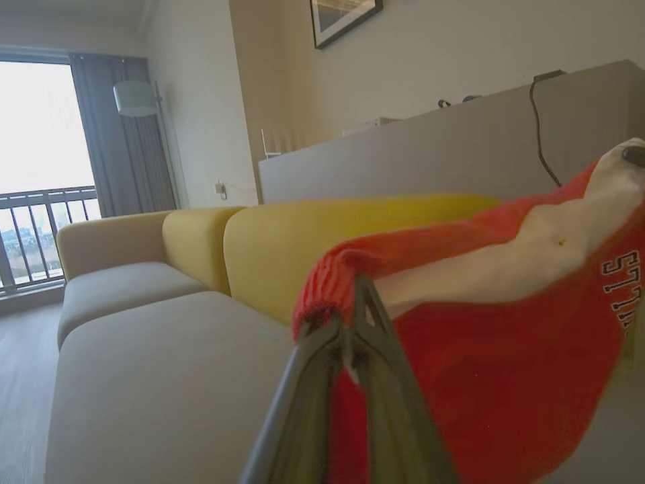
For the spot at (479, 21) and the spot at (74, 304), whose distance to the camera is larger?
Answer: spot at (74, 304)
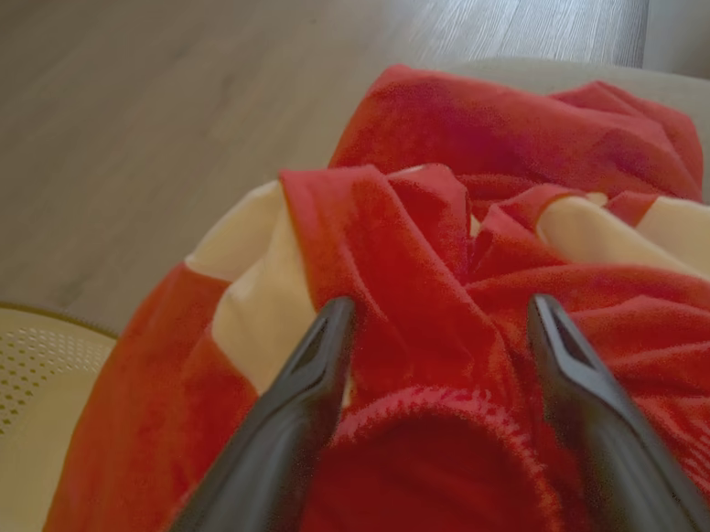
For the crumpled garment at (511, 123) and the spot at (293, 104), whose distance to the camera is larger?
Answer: spot at (293, 104)
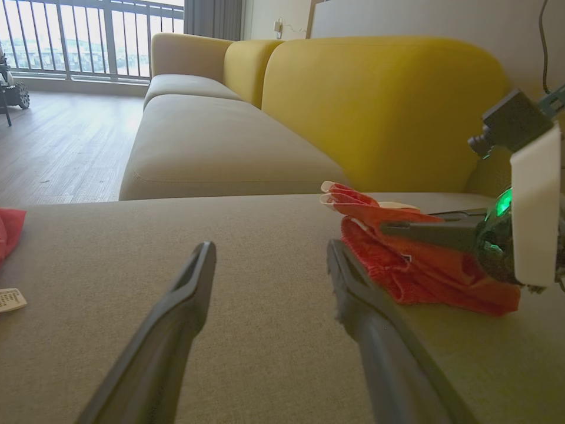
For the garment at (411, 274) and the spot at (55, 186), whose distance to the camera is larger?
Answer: spot at (55, 186)
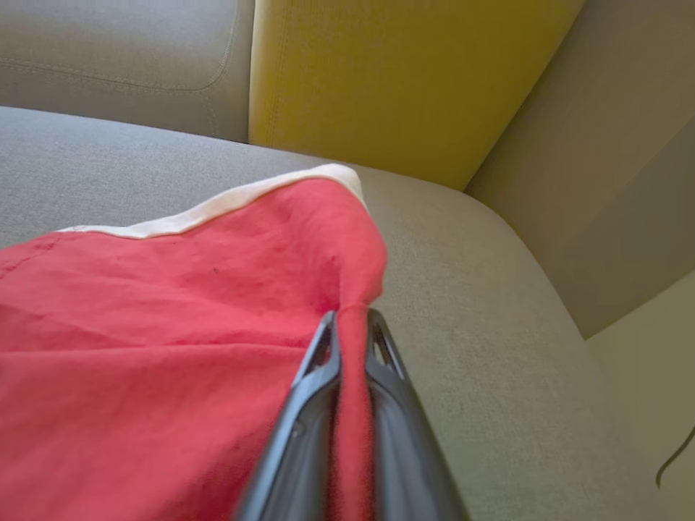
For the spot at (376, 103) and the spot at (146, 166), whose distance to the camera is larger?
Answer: spot at (376, 103)
